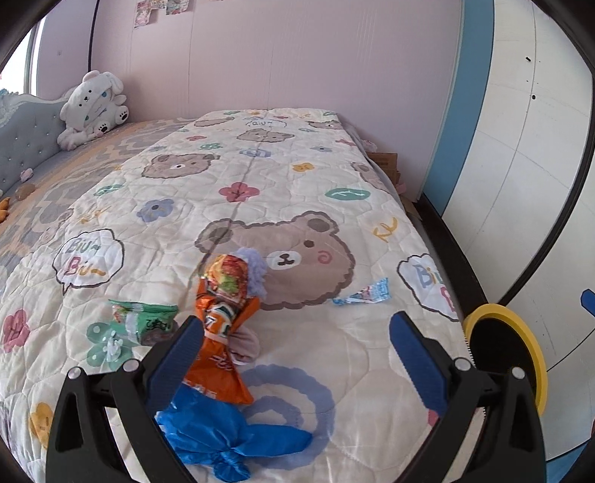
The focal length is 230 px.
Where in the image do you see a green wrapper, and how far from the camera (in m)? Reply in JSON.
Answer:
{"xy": [145, 319], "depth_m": 0.167}

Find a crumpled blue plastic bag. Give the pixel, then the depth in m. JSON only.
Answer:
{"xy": [228, 436], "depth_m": 0.120}

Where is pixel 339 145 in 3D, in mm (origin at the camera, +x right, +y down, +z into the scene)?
(160, -367, 821)

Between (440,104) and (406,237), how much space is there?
146.0 cm

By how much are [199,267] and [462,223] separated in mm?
1329

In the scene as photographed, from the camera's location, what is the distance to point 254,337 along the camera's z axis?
0.638ft

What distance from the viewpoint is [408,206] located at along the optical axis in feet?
5.047

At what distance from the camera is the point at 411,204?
1.601 meters

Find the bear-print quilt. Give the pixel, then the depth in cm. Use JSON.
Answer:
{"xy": [258, 176], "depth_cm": 54.0}

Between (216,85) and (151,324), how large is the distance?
1663 mm

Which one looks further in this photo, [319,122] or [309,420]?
[319,122]

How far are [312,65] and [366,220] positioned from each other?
4.320ft

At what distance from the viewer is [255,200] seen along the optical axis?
446 millimetres

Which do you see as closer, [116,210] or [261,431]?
[261,431]

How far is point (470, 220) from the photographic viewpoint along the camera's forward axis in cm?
99.7

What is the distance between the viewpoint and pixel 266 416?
15.7cm

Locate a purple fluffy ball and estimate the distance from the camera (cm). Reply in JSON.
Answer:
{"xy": [255, 267], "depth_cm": 23.6}

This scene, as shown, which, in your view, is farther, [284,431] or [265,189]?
[265,189]

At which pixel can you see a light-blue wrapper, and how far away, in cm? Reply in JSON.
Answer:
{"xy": [364, 294], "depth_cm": 27.7}

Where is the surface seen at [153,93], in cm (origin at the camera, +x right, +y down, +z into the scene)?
(-111.5, -117.6, 127.6)

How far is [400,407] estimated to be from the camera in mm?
166

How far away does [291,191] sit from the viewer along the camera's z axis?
0.489 m

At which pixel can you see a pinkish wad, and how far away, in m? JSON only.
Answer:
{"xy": [245, 343], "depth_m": 0.187}
